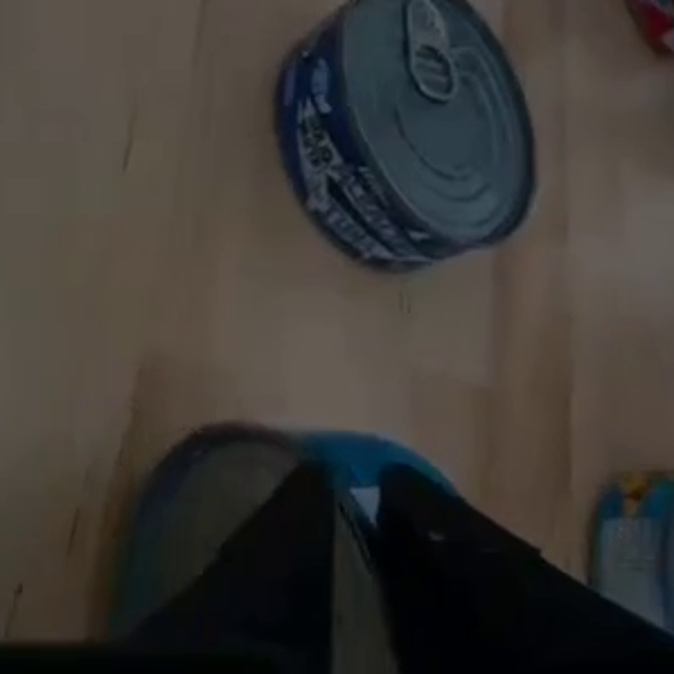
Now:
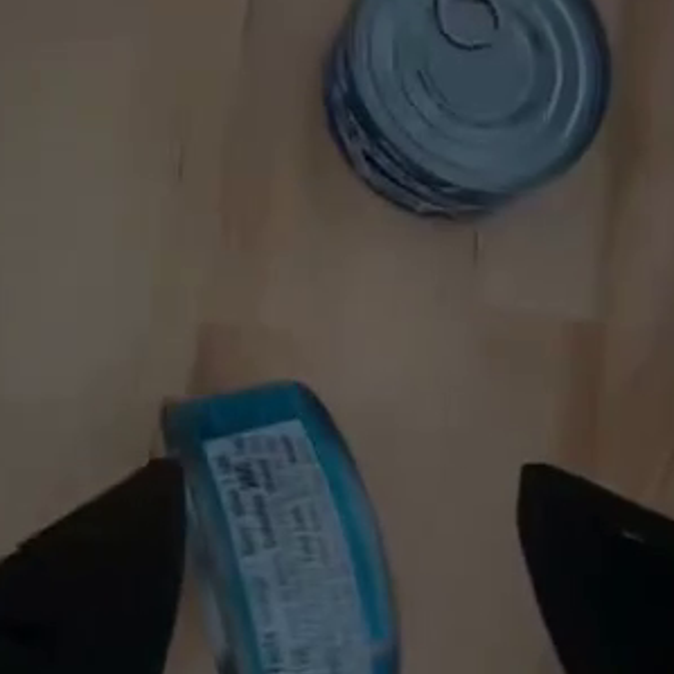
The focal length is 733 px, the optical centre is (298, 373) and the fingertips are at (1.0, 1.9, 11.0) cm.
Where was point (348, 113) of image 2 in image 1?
[321, 135]
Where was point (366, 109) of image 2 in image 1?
[355, 133]
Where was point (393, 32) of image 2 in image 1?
[373, 65]
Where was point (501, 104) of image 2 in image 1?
[458, 161]
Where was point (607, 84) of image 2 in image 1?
[531, 168]
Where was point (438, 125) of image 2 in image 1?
[413, 166]
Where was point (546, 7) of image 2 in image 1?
[485, 82]
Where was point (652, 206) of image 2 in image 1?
[524, 291]
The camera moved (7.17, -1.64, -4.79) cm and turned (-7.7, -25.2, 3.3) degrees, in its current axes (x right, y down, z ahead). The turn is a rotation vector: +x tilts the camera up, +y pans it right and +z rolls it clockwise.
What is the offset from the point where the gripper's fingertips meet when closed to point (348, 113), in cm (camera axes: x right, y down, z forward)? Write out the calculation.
Same point in image 1: (321, 135)
Lens distortion: small
Corrected for the turn = (321, 135) rotated by (7.7, 25.2, -3.3) degrees = (664, -30)
Shift in x = 664 - 348 = 316 px
Pixels from centre = 664 - 298 = 366 px
Depth = (focal length * move right - pixels from centre * move ahead) / shift = (733 * 7.17 - 366 * (-4.79)) / 316 = (5255.61 - (-1753.14)) / 316 = 7008.75 / 316 = 22.2 cm
Right of the camera = (x - centre x) * depth / focal length = (348 - 298) * 22.2 / 733 = 1.5 cm
Down from the camera = (y - centre y) * depth / focal length = (113 - 373) * 22.2 / 733 = -7.9 cm
Offset = (right, down, depth) - fingertips = (1.5, -7.9, 22.2) - (1.0, 1.9, 11.0) = (0.5, -9.8, 11.2) cm
Would the fingertips close on that exact spot? no
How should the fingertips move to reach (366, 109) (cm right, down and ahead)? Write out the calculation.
Same point in image 1: (355, 133)
Lens distortion: small
Corrected for the turn = (355, 133) rotated by (7.7, 25.2, -3.3) degrees = (710, -43)
Shift in x = 710 - 366 = 344 px
Pixels from centre = 710 - 298 = 412 px
Depth = (focal length * move right - pixels from centre * move ahead) / shift = (733 * 7.17 - 412 * (-4.79)) / 344 = (5255.61 - (-1973.48)) / 344 = 7229.09 / 344 = 21.0 cm
Right of the camera = (x - centre x) * depth / focal length = (366 - 298) * 21.0 / 733 = 1.9 cm
Down from the camera = (y - centre y) * depth / focal length = (109 - 373) * 21.0 / 733 = -7.6 cm
Offset = (right, down, depth) - fingertips = (1.9, -7.6, 21.0) - (1.0, 1.9, 11.0) = (0.9, -9.5, 10.0) cm
Would the fingertips close on that exact spot? no
